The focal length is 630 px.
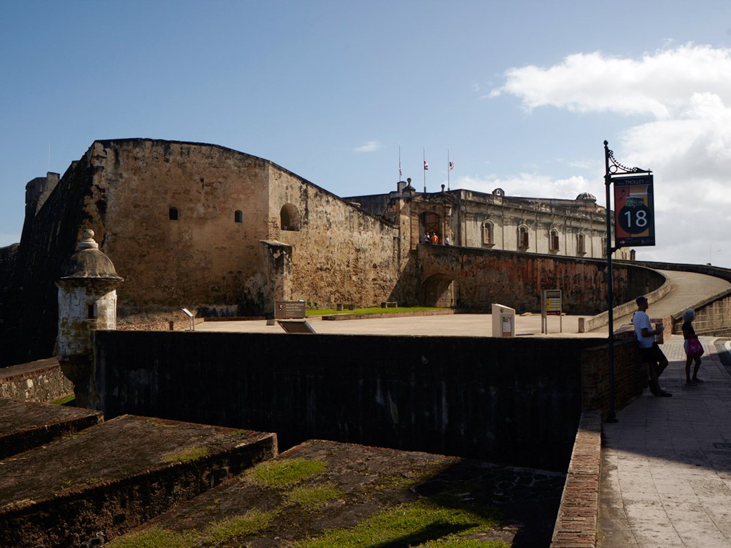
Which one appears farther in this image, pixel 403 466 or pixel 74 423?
pixel 74 423

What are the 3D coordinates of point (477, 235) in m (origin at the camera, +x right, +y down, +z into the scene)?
(7.82, -2.66, 43.92)

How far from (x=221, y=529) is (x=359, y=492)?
137 cm

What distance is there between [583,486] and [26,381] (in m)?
12.7

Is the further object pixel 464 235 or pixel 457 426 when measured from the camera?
pixel 464 235

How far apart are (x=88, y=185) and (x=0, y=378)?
11.8 meters

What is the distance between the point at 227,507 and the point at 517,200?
4501cm

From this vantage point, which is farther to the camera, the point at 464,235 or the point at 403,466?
the point at 464,235

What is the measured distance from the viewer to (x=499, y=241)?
45550 mm

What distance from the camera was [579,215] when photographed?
51664 mm

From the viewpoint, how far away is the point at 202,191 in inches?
967

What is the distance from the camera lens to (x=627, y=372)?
8.01 meters

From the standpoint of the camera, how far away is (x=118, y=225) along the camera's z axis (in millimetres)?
23001

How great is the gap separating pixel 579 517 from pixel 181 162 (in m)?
22.6

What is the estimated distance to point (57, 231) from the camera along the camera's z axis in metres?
26.1

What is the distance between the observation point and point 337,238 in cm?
2856

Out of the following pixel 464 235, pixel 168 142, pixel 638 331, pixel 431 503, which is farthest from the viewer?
pixel 464 235

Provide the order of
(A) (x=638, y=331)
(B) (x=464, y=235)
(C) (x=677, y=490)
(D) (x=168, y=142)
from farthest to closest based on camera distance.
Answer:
(B) (x=464, y=235), (D) (x=168, y=142), (A) (x=638, y=331), (C) (x=677, y=490)

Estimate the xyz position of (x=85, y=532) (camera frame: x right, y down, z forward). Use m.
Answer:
(-2.58, 2.39, 5.91)

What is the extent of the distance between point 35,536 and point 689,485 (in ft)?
17.7

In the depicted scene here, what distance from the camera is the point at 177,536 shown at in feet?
18.4

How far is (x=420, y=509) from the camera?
5.66 metres

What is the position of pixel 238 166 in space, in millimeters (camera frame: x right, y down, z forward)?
(-5031, -4242, 25109)
